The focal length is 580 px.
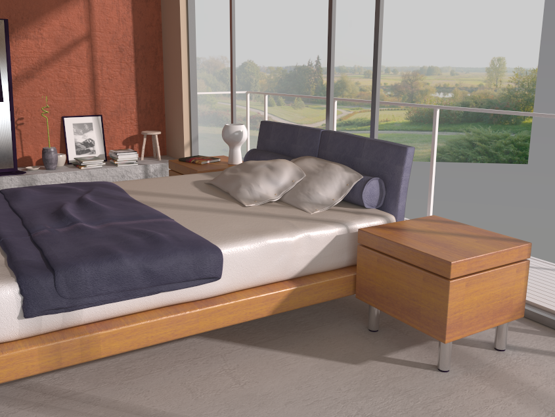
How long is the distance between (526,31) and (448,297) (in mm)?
22072

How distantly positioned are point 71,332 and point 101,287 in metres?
0.22

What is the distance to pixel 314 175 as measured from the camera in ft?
11.9

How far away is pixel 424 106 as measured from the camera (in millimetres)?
4803

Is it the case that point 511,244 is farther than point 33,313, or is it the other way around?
point 511,244

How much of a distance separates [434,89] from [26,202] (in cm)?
2113

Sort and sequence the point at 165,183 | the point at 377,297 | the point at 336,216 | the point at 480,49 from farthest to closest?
the point at 480,49 > the point at 165,183 > the point at 336,216 > the point at 377,297

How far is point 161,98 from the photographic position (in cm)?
728

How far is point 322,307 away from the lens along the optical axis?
137 inches

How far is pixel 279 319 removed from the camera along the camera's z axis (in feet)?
10.8

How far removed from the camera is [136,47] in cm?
698

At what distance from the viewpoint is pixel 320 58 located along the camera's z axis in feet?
75.1

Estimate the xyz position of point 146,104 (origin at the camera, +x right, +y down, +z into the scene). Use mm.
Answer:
(-1631, -1284, 7186)

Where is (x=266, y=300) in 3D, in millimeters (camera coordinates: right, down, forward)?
(-55, 451, 2876)

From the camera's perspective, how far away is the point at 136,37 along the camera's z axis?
695 centimetres

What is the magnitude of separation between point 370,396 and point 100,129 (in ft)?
17.5

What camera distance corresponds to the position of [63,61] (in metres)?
6.57

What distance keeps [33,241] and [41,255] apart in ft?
0.75

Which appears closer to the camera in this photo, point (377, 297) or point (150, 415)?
point (150, 415)

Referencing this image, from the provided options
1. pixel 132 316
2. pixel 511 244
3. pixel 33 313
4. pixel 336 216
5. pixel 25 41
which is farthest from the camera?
pixel 25 41

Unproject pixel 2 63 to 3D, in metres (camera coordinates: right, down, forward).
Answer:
(-2.80, -1.48, 5.87)

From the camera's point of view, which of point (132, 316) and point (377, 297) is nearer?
point (132, 316)

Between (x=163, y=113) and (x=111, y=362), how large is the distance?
4.97 meters
